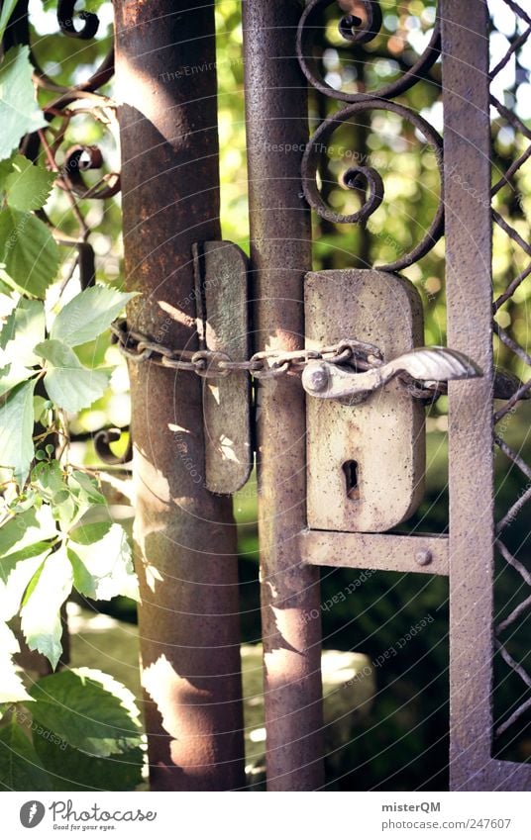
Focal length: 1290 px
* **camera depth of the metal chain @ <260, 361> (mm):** 835
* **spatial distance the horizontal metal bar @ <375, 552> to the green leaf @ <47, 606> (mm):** 217
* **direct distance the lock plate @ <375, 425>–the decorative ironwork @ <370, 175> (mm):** 158
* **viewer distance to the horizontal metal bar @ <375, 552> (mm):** 837
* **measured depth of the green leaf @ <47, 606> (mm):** 842
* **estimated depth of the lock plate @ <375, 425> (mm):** 827
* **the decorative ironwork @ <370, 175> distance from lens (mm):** 803
